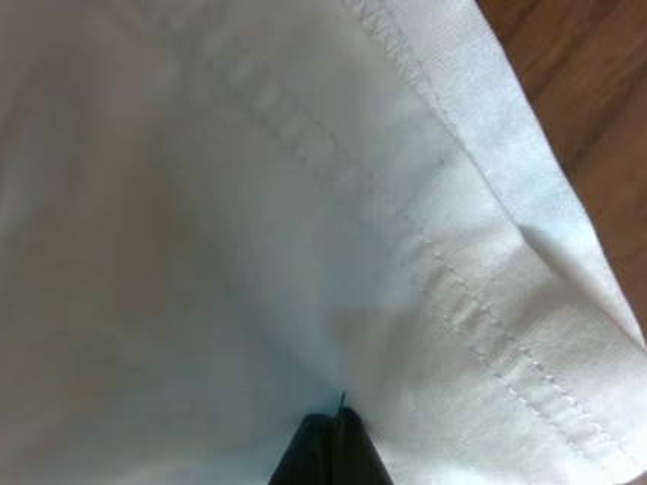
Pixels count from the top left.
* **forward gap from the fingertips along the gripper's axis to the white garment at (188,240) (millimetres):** 11
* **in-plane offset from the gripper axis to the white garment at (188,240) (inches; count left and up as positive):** (+1.0, +1.5)
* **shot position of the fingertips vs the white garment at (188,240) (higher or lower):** lower
